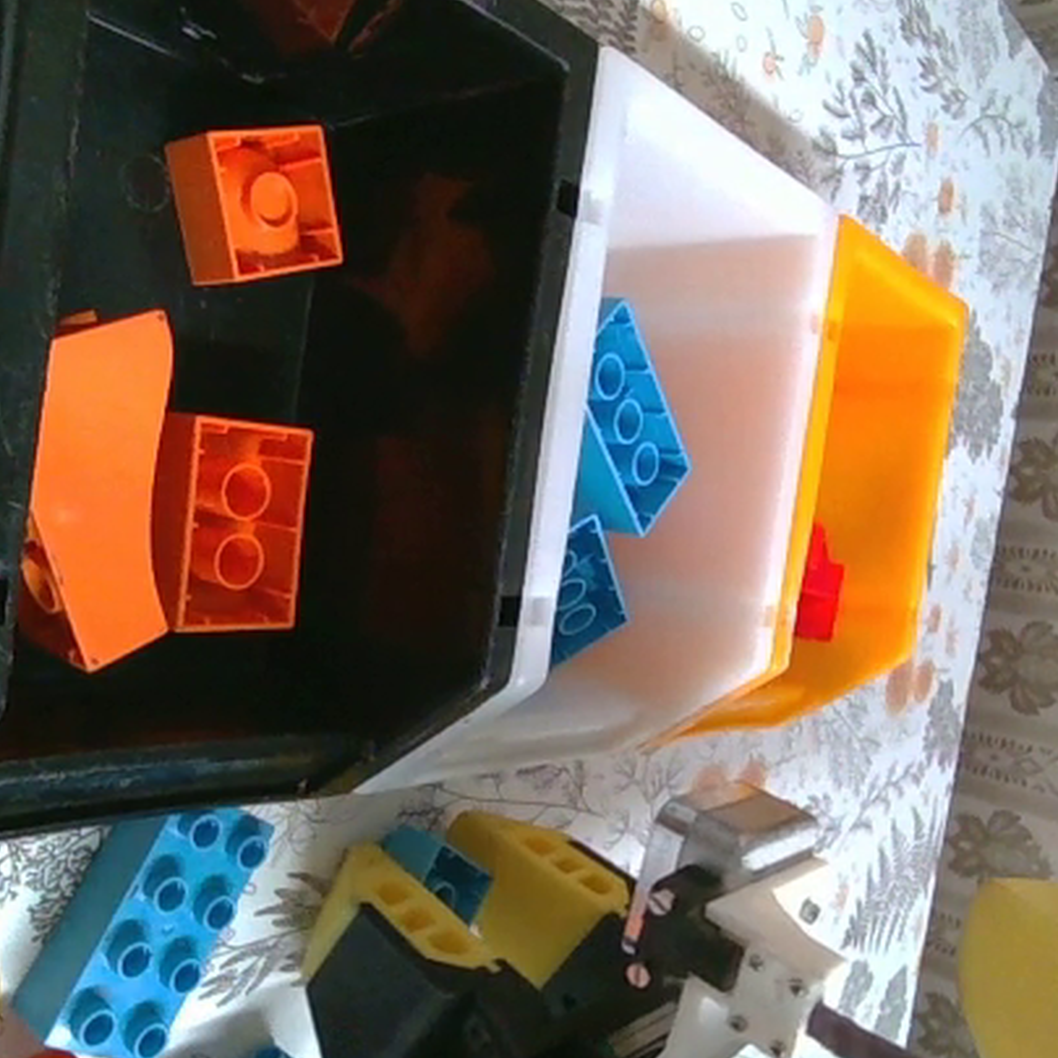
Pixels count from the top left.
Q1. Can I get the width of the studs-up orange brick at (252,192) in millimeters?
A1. 36 mm.

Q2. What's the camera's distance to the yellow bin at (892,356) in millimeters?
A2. 396 mm.

